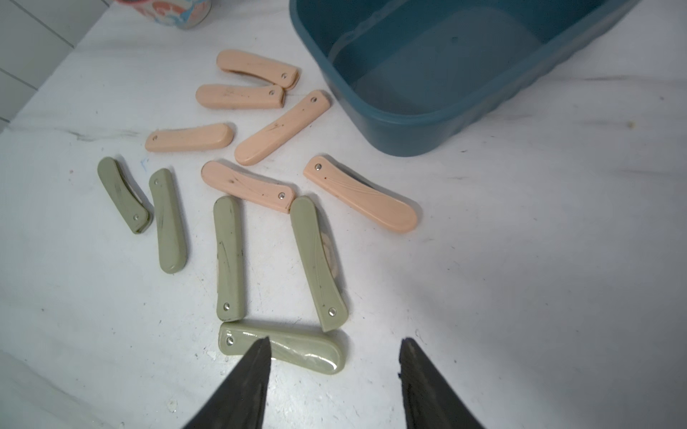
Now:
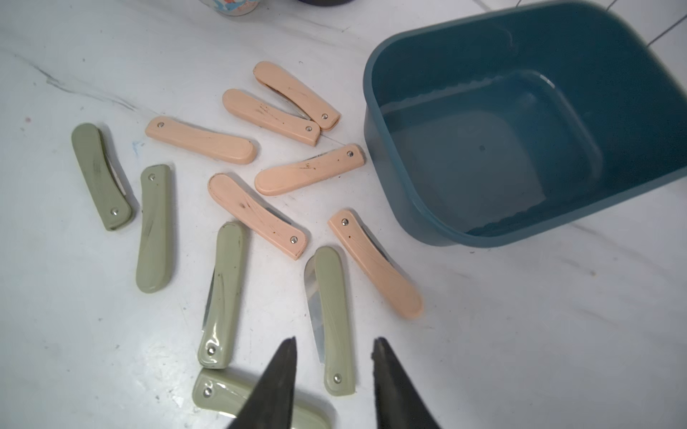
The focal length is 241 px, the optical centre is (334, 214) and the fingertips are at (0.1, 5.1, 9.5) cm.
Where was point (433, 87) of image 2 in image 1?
[382, 2]
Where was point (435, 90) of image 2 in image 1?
[387, 3]
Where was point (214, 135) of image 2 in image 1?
[195, 130]
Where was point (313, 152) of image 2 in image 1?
[281, 112]
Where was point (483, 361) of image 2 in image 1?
[500, 258]
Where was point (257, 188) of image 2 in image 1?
[238, 161]
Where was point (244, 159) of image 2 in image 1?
[222, 140]
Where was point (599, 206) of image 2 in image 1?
[585, 27]
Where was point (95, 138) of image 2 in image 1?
[113, 166]
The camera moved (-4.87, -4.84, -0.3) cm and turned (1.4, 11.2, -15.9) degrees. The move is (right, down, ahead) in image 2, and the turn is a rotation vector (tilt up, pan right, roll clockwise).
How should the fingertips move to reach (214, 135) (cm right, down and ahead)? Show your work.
Match in image 1: (195, 130)
Lens distortion: small
Without the rotation = (195, 130) rotated by (-1.4, -11.2, 15.9) degrees = (159, 80)
Parallax in x = 159 - 214 = -55 px
Pixels from centre = 159 - 334 = -175 px
Depth = (focal length · move right - pixels from centre · move ahead) / parallax = (241 · (-4.87) - (-175) · (-0.3)) / (-55) = (-1173.67 - 52.5) / (-55) = -1226.17 / (-55) = 22.3 cm
Right of the camera ≈ -11.0 cm
Down from the camera ≈ -6.8 cm
From the fingertips = (right, down, depth) - fingertips = (-11.0, -6.8, 22.3) - (0.1, 5.1, 9.5) = (-11.1, -11.9, 12.8) cm
Between the fingers? no
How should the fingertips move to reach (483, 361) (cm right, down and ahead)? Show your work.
Match in image 1: (500, 258)
Lens distortion: small, but non-square pixels can throw off triangulation
Depth ≈ 18.6 cm
Right of the camera ≈ 11.6 cm
Down from the camera ≈ 10.7 cm
From the fingertips = (right, down, depth) - fingertips = (11.6, 10.7, 18.6) - (0.1, 5.1, 9.5) = (11.5, 5.6, 9.1) cm
Between the fingers? no
